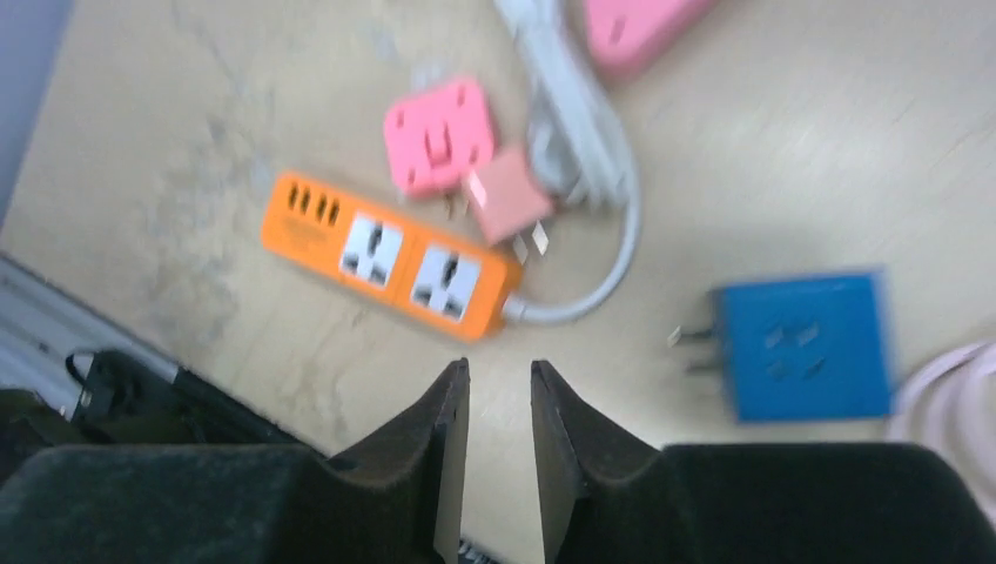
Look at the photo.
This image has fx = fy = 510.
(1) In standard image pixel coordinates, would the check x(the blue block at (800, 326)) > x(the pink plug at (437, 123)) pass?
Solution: yes
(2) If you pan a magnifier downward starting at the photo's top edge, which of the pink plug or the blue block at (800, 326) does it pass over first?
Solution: the pink plug
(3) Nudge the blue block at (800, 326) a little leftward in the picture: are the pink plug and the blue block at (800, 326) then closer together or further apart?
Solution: closer together
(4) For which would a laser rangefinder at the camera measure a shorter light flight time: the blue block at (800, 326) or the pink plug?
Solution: the blue block
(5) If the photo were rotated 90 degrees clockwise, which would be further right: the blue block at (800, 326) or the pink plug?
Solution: the pink plug
